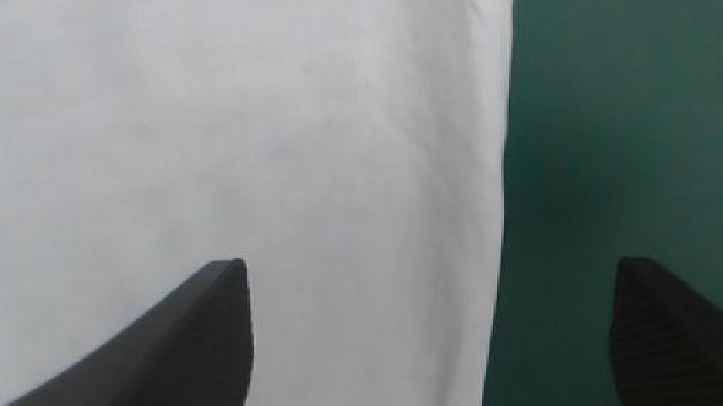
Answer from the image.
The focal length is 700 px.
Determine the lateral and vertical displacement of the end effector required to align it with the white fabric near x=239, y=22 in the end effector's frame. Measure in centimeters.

4.6 to the left and 3.6 up

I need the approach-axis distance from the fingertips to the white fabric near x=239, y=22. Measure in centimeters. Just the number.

6.7

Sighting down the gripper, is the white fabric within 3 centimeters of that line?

No

